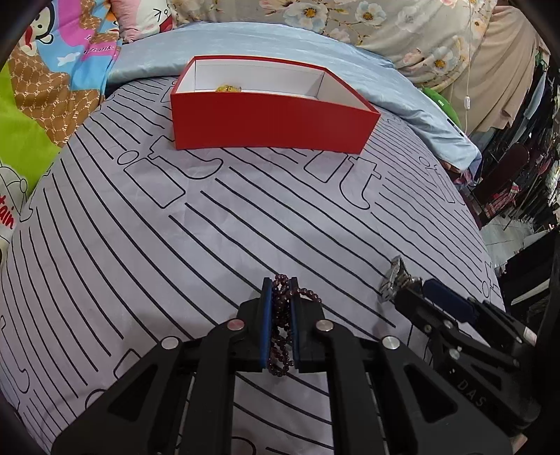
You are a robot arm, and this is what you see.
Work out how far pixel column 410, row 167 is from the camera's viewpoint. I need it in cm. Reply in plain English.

Pixel column 410, row 167 lies at roughly 28.4 cm from the camera.

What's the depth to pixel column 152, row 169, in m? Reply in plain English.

The depth of pixel column 152, row 169 is 0.180 m.

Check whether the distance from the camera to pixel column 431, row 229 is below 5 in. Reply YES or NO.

NO

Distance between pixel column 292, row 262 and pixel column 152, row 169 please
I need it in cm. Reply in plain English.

The real-world distance between pixel column 292, row 262 and pixel column 152, row 169 is approximately 16.1 cm.

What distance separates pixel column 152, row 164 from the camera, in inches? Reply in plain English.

Pixel column 152, row 164 is at a depth of 7.2 in.

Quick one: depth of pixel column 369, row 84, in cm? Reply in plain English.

In camera coordinates, pixel column 369, row 84 has a depth of 42.8 cm.

